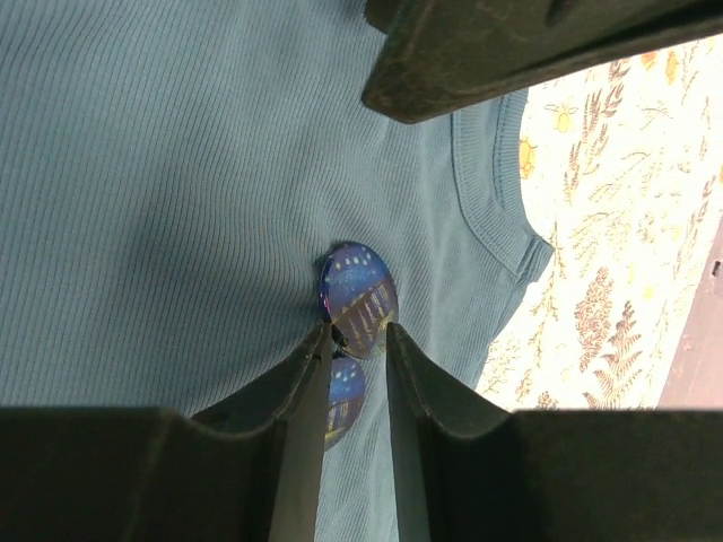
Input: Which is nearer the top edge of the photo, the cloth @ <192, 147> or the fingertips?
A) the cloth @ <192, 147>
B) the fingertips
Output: A)
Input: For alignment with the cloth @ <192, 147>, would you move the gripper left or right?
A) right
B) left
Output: B)
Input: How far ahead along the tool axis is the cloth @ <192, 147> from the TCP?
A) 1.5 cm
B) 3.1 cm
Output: B)
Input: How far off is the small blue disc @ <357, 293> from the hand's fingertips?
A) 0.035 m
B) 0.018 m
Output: B)
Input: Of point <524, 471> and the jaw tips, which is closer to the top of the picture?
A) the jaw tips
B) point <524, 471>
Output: A)
